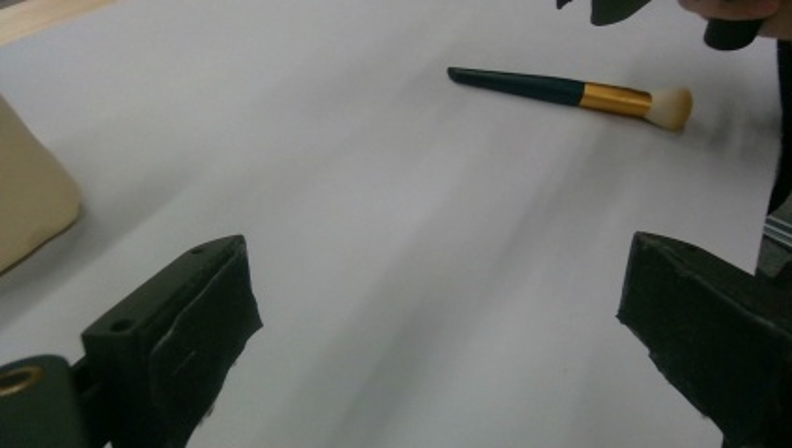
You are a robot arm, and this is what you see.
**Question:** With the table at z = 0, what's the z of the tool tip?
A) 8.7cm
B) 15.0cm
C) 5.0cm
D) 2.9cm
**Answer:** A

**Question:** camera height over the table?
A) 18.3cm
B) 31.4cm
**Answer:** A

